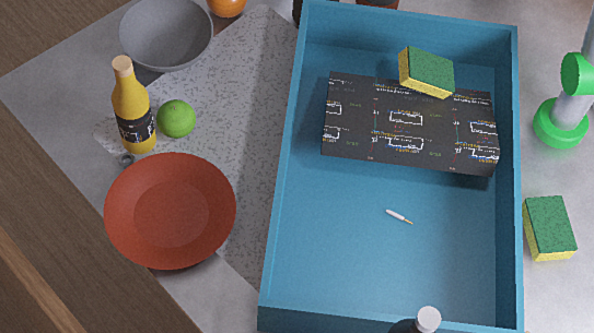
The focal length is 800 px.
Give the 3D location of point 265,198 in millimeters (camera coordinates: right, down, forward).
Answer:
(-55, 56, 1409)

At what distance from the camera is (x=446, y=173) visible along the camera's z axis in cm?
145.0

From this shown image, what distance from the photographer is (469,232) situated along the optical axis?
1394 mm

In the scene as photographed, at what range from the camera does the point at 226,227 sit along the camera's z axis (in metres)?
1.35

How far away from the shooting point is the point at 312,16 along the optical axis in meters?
1.51

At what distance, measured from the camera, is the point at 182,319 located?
6.386 ft

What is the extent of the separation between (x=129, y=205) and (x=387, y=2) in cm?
64.0

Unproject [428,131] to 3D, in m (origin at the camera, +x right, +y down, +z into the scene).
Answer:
(0.225, -0.060, 1.369)

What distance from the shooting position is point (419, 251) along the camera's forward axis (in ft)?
4.50

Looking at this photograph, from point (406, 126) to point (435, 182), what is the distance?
0.436ft

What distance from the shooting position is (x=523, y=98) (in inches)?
60.82

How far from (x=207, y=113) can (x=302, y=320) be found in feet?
1.51

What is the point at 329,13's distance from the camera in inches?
58.82
